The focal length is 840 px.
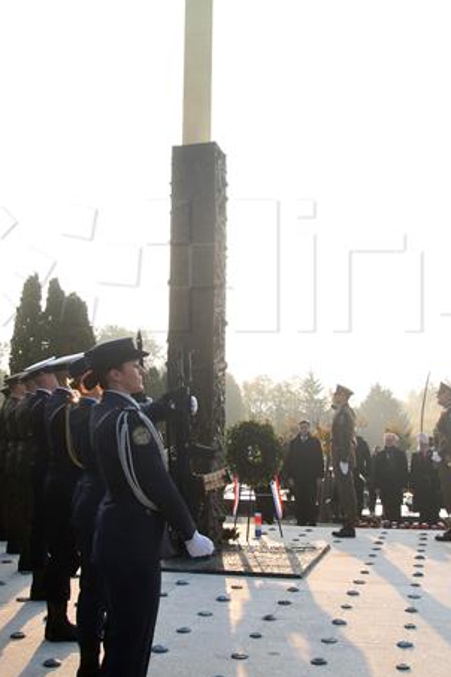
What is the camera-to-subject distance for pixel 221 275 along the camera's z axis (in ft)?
27.5

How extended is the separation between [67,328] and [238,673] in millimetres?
24865

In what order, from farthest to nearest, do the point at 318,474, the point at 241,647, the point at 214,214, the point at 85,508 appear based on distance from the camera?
the point at 318,474 > the point at 214,214 > the point at 241,647 > the point at 85,508

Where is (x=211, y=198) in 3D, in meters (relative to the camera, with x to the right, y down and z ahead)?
(-0.14, -1.36, 8.06)

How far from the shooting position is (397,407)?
79.3 m

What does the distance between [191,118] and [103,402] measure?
5012mm

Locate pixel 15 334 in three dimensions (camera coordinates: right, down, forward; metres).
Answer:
(-7.22, -0.18, 28.99)

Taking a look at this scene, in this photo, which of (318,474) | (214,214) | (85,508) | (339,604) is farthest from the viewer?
(318,474)

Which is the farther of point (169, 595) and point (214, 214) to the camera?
point (214, 214)

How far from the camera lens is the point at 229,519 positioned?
13051mm

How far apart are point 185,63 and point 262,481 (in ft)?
23.0

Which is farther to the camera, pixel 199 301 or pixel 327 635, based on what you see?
pixel 199 301

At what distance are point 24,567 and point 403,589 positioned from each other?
3.24m

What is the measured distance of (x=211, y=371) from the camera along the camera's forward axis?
26.6 ft

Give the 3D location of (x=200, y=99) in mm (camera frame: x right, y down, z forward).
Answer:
(-243, -2344, 8070)

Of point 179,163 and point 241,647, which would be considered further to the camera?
point 179,163

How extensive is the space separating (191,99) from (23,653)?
5.20 m

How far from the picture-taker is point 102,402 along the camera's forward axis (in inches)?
150

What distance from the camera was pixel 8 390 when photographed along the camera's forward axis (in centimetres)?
944

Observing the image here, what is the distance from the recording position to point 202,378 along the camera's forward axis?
320 inches

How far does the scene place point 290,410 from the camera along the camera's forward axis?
7543 cm

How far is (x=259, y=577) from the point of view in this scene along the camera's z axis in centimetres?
737

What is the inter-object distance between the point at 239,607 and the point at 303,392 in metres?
59.7
